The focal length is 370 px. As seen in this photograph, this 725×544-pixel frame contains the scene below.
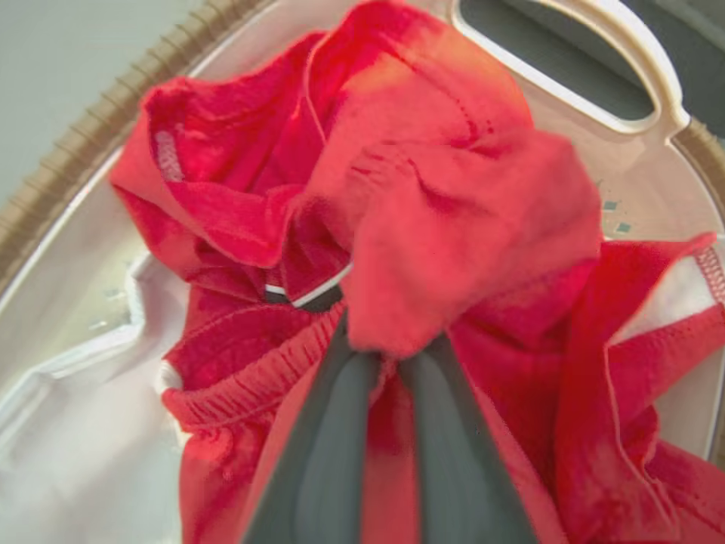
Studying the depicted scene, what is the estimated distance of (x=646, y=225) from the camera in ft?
0.590

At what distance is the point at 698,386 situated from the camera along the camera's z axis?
0.131m

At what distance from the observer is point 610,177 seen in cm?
18.4

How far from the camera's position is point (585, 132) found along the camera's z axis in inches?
7.18

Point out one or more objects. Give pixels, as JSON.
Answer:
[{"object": "red clothing", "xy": [454, 227]}]
